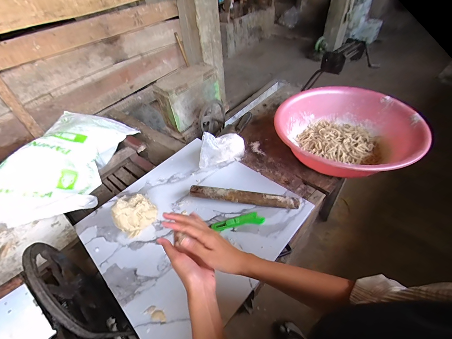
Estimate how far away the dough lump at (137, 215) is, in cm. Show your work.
Edges: (147, 198), (118, 228)
Real span ~ 11.5 cm
Span in the image = sqrt((147 - 118)**2 + (228 - 198)**2) = 42 px
Focal length ~ 210 px
Distance = focal length * real span / span in the image = 210 * 11.5 / 42 = 57.5 cm
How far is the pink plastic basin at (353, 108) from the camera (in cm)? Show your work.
Edges: (275, 131), (431, 131)
Real span ~ 50.4 cm
Span in the image = 431 - 275 = 156 px
Distance = focal length * real span / span in the image = 210 * 50.4 / 156 = 67.8 cm
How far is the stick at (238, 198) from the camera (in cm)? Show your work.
Edges: (189, 190), (299, 204)
Real span ~ 31.7 cm
Span in the image = sqrt((299 - 189)**2 + (204 - 190)**2) = 111 px
Distance = focal length * real span / span in the image = 210 * 31.7 / 111 = 60.0 cm
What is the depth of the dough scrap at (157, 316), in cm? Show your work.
Edges: (150, 316), (165, 316)
Real span ~ 3.1 cm
Span in the image = 165 - 150 = 15 px
Distance = focal length * real span / span in the image = 210 * 3.1 / 15 = 43.4 cm
